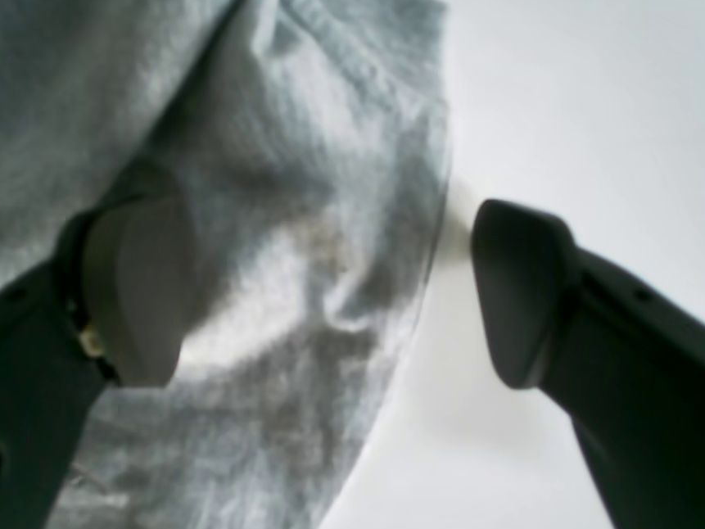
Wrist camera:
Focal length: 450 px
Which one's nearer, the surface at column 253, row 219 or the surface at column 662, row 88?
surface at column 253, row 219
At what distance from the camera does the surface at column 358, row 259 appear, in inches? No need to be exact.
4
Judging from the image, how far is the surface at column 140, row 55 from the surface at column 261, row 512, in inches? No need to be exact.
4
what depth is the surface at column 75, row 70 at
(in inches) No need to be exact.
4
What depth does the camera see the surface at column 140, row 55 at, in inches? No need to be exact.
4
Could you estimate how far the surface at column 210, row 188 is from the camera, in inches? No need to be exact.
4
